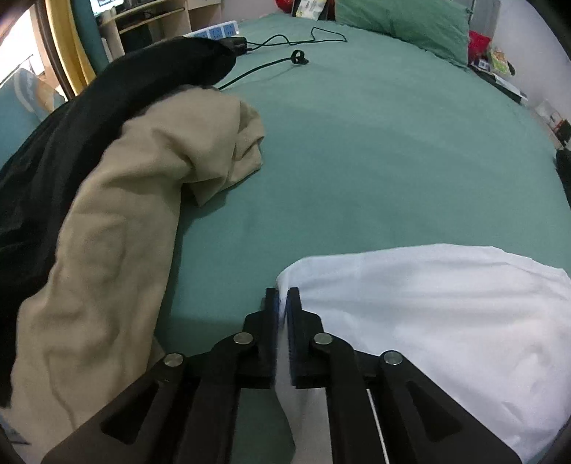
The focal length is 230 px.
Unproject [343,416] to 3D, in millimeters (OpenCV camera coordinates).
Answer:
(15, 46, 42)

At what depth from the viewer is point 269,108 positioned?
24.3 cm

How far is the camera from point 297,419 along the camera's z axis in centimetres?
9.9

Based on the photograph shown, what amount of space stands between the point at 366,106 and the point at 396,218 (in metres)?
0.174

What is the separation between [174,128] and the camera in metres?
0.102

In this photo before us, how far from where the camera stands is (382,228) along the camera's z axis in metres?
0.167

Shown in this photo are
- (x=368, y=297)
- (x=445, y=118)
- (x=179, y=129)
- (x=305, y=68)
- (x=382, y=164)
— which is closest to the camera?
(x=179, y=129)

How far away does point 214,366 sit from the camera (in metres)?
0.061

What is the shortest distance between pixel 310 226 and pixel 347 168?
0.072 meters

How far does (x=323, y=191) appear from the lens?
182 millimetres

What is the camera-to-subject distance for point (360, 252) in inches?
6.11

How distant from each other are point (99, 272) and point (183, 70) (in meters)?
0.139

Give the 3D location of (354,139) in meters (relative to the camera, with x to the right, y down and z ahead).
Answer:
(0.072, -0.096, 0.216)

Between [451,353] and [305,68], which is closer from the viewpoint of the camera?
[451,353]

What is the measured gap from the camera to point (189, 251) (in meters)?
0.154

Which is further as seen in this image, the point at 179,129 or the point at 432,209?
the point at 432,209

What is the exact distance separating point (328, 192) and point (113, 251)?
0.156 metres

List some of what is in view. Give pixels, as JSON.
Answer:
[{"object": "beige garment", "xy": [137, 214]}, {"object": "black cable", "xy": [269, 65]}, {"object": "black garment", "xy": [64, 141]}]
